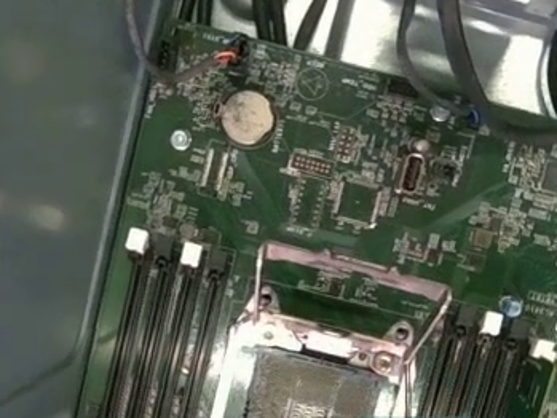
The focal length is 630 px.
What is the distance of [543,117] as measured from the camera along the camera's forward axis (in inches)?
9.53

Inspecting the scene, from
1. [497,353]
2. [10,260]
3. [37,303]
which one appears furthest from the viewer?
[497,353]

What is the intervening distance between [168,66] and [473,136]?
0.120 meters

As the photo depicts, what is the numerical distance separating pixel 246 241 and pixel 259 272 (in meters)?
0.016

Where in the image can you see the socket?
(308, 398)

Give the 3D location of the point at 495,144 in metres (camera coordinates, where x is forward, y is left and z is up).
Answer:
(0.245, -0.086, 0.026)

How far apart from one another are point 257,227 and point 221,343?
0.049 meters

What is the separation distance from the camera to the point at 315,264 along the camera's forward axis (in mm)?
248

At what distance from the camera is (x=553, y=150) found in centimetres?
24.4

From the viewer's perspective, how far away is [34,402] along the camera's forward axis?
0.728 feet

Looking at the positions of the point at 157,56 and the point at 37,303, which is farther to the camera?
the point at 157,56

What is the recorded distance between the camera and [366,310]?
25.0cm

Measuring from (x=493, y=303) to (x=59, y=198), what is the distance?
165 mm

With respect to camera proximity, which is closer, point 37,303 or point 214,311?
point 37,303

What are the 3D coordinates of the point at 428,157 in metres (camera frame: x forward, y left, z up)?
(0.247, -0.059, 0.020)

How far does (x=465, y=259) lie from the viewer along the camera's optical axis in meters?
0.247

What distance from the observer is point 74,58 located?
0.191 meters

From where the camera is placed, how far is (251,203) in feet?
0.833
